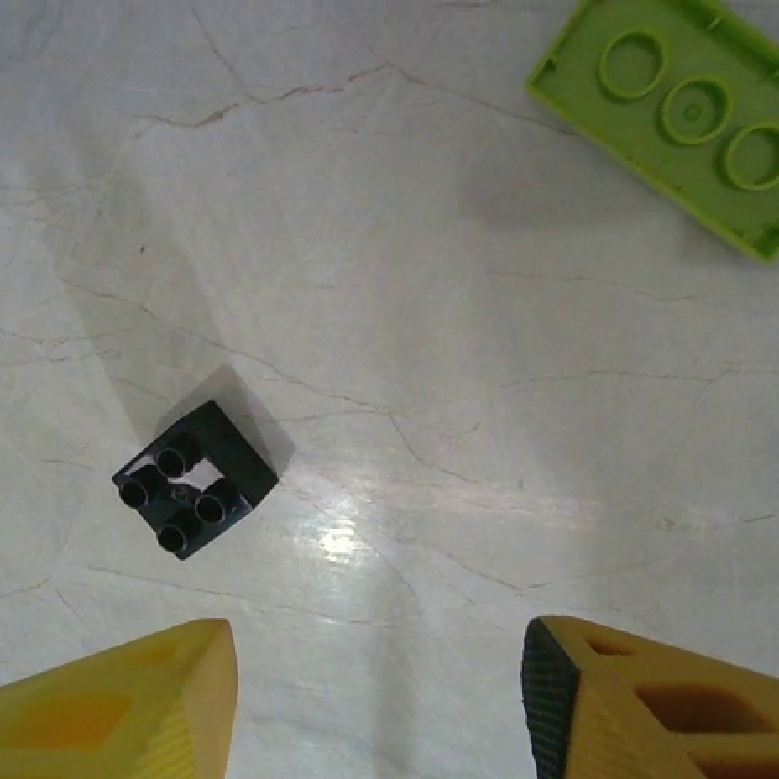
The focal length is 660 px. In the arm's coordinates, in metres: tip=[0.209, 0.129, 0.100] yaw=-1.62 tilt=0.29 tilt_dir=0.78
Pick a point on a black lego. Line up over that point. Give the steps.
Black lego: pixel (202, 479)
Spot straight below the gripper: (450, 447)
Offset right in the image ≈ -0.066 m
Offset up in the image ≈ -0.007 m
Image right, in the arm's axes = (cos(yaw), sin(yaw)) = (cos(-1.62), sin(-1.62)) = (-0.049, -0.999)
Image up, in the arm's axes = (-sin(yaw), cos(yaw)) = (0.999, -0.049)
Move = offset right × image right + offset up × image up = -0.066 × (-0.049, -0.999) + (-0.007) × (0.999, -0.049) = (-0.004, 0.066) m
Goal = tip + move = (0.209, 0.129) + (-0.004, 0.066) = (0.205, 0.195) m
Length of the move = √((-0.004)² + 0.066²) = 0.066 m
Lined up before the move (within 0.02 m)? 0.066 ≥ 0.02, so no
